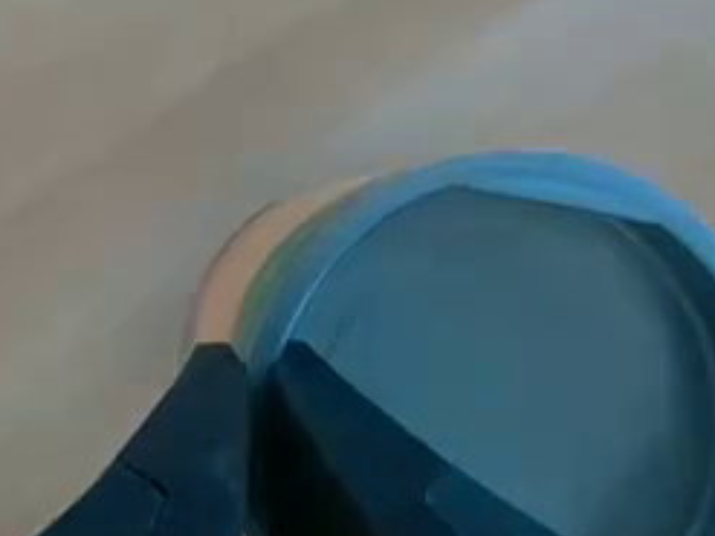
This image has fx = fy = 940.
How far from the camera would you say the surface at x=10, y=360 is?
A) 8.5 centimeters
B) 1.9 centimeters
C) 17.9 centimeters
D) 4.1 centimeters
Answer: C
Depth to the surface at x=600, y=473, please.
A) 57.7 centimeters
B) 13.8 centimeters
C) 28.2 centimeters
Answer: B
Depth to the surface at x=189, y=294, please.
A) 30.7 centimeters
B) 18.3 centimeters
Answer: B
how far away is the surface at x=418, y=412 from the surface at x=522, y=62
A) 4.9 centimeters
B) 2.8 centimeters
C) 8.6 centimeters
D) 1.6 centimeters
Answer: C
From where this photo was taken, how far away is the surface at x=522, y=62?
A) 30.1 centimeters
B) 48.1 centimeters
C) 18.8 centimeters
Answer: C
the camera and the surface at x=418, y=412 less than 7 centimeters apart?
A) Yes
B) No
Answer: B
